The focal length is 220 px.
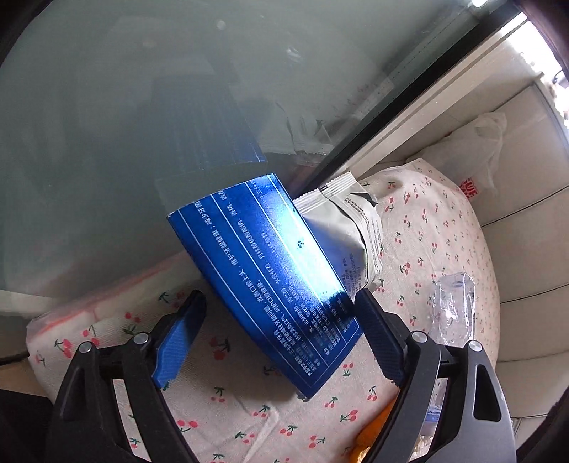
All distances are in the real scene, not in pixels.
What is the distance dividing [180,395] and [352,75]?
207mm

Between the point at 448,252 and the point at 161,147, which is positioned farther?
the point at 448,252

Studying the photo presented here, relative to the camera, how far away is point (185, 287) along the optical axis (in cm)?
11.8

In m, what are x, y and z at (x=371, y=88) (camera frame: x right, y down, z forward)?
(0.053, -0.084, 0.096)

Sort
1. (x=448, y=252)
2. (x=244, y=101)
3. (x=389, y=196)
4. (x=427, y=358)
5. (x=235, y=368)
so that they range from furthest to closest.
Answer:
(x=448, y=252)
(x=389, y=196)
(x=235, y=368)
(x=244, y=101)
(x=427, y=358)

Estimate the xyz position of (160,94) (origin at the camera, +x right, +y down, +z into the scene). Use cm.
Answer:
(-4.4, -5.2, 6.0)

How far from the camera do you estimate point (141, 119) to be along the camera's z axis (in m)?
0.065

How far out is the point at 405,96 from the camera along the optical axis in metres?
0.086

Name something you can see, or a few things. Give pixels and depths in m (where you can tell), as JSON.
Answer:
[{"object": "frosted glass panel", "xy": [142, 107]}, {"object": "blue box", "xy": [263, 271], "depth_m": 0.089}, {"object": "silver wrapper", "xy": [345, 228], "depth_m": 0.131}, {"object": "cherry-print table", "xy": [445, 221], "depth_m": 0.264}]

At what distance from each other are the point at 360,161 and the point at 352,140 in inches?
1.53

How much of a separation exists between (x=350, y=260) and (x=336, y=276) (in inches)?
1.43

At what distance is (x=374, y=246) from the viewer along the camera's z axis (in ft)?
0.486

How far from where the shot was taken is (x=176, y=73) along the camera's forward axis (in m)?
0.054

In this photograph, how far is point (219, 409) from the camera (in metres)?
0.103

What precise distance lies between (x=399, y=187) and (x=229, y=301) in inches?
7.47

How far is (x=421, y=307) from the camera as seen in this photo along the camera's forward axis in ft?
0.628

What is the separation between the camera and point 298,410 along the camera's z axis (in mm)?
121

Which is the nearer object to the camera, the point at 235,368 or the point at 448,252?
the point at 235,368
